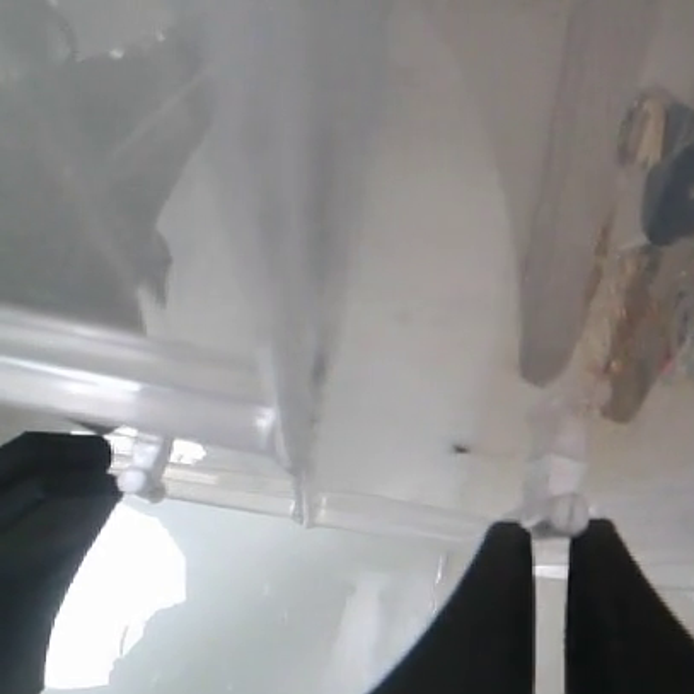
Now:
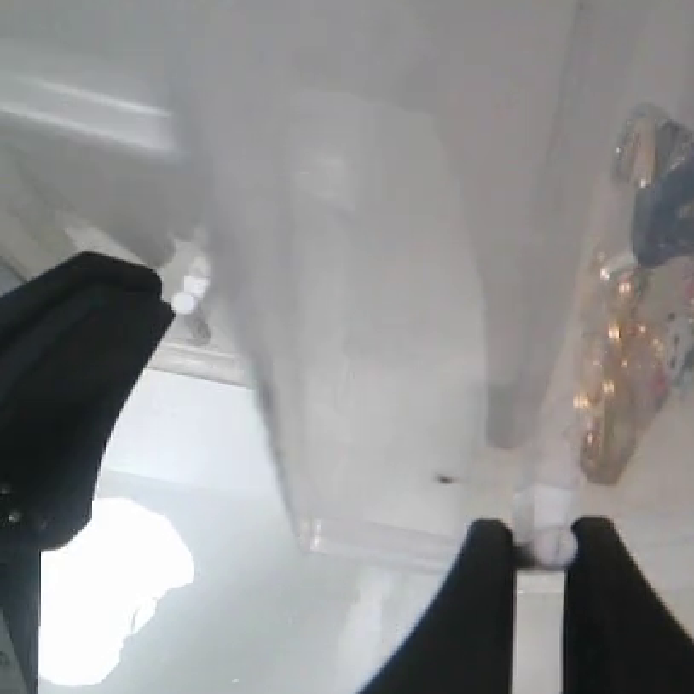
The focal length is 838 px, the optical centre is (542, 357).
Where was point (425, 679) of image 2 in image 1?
on the gripper
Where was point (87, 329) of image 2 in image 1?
[29, 516]
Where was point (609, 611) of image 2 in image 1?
on the gripper
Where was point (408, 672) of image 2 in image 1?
on the gripper
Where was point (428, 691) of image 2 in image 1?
on the gripper
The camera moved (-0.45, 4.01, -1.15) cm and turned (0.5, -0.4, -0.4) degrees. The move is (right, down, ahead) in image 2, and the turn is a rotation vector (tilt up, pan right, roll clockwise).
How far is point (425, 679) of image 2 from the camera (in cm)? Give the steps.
In image 1: it moves with the camera, so can't triangulate
Depth: about 7.7 cm
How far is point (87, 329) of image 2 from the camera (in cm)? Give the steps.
In image 1: (29, 516)
Lens distortion: small
Corrected for the turn = (29, 516) rotated by (-0.5, 0.4, 0.4) degrees = (35, 519)
Shift in y = 519 - 329 = 190 px
Pixels from centre = 519 - 357 = 162 px
Depth = (focal length * move down - pixels from centre * move ahead) / shift = (838 * 4.01 - 162 * (-1.15)) / 190 = (3360.38 - (-186.3)) / 190 = 3546.68 / 190 = 18.7 cm
